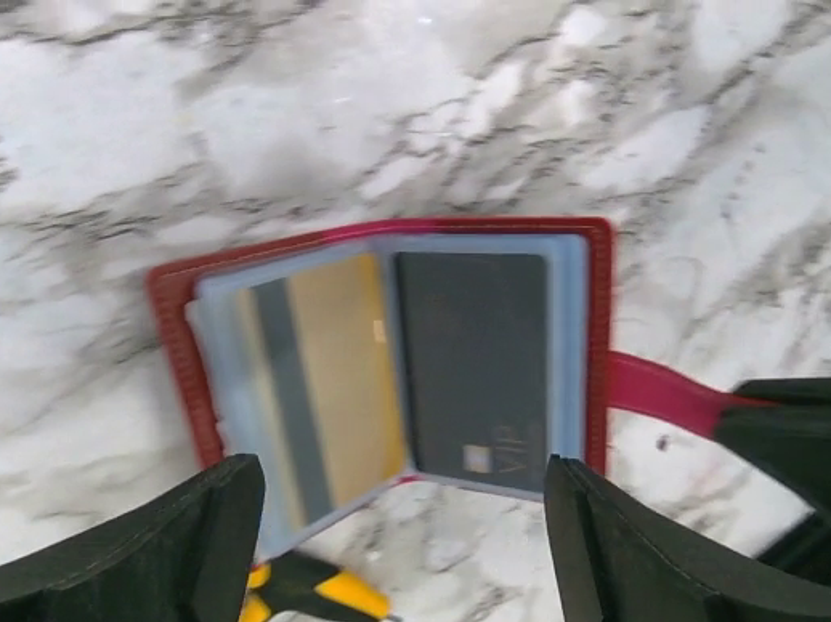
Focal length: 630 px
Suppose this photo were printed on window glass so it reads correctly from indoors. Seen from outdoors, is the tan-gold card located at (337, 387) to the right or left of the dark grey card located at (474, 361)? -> right
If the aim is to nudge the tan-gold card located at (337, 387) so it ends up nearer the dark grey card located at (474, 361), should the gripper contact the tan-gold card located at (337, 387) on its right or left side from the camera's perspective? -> left
